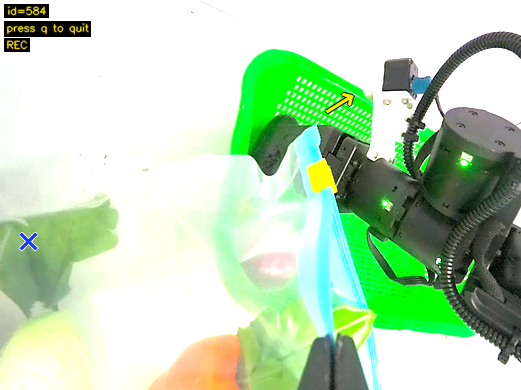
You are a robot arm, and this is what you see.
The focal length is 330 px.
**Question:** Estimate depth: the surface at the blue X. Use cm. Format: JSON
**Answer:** {"value_cm": 30.6}

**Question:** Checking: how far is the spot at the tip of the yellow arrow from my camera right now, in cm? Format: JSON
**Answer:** {"value_cm": 39.6}

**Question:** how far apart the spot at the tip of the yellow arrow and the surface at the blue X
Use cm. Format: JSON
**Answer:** {"value_cm": 33.5}

